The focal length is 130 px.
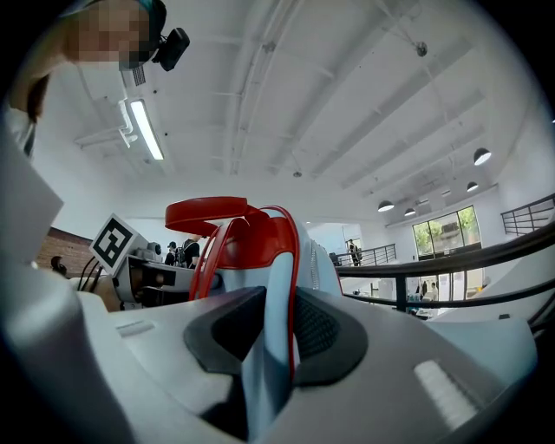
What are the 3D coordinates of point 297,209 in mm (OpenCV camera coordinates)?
(665, -414, 4269)

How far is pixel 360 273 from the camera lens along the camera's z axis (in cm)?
84.3

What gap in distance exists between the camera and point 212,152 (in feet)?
9.024

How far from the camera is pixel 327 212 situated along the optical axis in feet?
15.571

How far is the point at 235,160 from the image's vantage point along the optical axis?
2967mm

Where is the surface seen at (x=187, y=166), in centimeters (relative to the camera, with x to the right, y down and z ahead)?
(-244.8, -150.0, 300.3)

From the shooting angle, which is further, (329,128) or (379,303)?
(329,128)

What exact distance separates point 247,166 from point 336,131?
2.530 m

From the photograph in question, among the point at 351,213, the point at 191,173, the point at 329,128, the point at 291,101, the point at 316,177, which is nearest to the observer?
the point at 291,101

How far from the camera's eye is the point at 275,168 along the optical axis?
399.3 cm

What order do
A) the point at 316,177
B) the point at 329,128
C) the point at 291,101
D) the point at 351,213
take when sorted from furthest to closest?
the point at 351,213 > the point at 316,177 > the point at 329,128 > the point at 291,101

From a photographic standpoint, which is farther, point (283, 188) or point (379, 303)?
point (283, 188)

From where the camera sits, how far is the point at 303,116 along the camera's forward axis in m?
2.284

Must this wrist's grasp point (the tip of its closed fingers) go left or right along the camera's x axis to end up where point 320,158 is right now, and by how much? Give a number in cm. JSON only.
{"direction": "right", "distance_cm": 131.1}

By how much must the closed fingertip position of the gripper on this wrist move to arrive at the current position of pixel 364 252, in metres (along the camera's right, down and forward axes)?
(4.099, 1.400, 5.322)

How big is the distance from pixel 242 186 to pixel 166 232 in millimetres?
2549

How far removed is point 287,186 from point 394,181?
14.766 feet

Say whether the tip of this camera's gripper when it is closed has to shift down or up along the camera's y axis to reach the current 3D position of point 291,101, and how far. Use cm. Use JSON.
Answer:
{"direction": "up", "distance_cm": 231.0}

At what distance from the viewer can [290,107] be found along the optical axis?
2.071 metres

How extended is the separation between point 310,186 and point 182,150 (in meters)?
4.012

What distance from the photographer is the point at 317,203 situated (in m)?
4.619

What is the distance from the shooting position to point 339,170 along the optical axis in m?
4.216

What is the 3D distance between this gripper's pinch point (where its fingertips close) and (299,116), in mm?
3165

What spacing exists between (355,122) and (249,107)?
2448mm

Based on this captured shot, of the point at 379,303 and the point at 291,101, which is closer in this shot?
the point at 379,303

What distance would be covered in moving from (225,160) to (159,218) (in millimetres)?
2302

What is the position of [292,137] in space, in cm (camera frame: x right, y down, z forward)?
(35.7, -202.1, 280.1)
